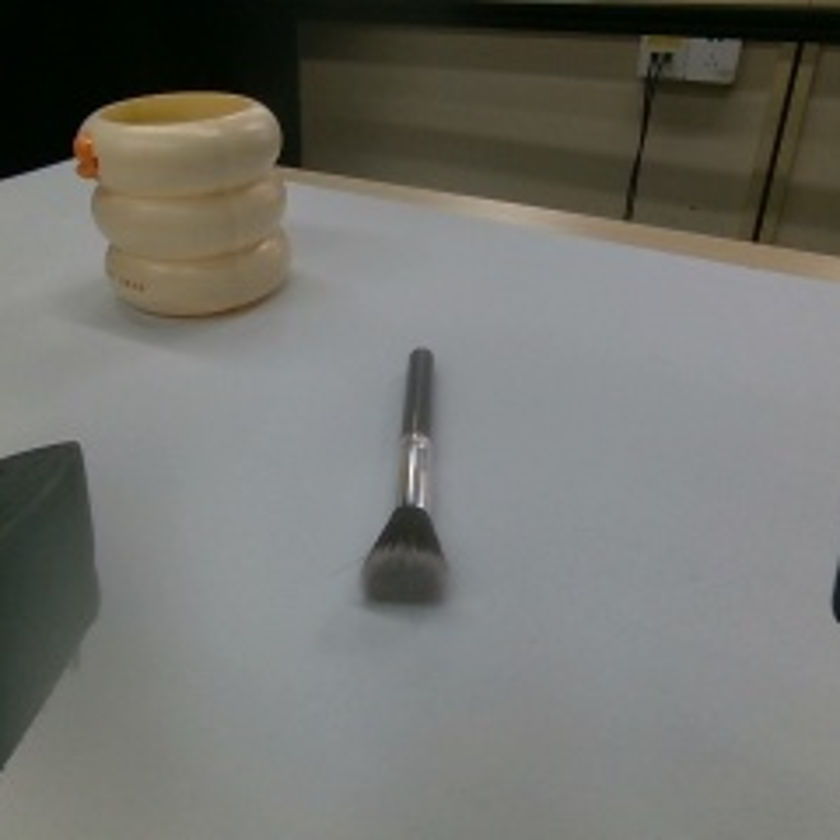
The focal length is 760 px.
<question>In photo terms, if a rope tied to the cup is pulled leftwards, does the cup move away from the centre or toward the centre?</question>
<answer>away from the centre</answer>
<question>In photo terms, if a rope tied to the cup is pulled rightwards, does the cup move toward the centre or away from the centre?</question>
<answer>toward the centre</answer>
